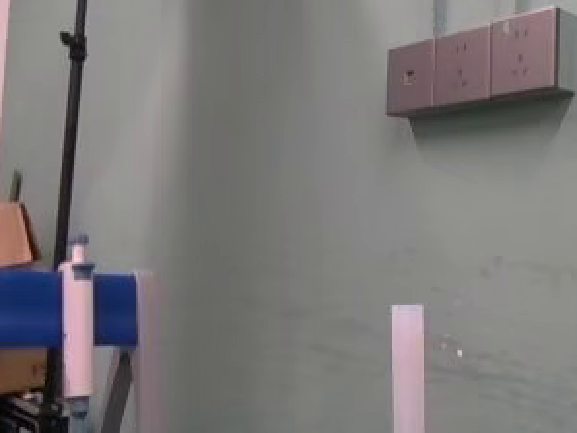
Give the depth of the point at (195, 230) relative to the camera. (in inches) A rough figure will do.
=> About 58 in from the camera.
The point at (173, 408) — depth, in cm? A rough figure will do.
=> I'd estimate 151 cm.
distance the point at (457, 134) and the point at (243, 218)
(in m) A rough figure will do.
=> Estimated: 0.51 m.
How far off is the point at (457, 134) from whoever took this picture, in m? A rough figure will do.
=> Estimated at 0.92 m.
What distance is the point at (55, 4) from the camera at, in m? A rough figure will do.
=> Looks like 2.29 m.
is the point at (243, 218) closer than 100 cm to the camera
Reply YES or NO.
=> NO
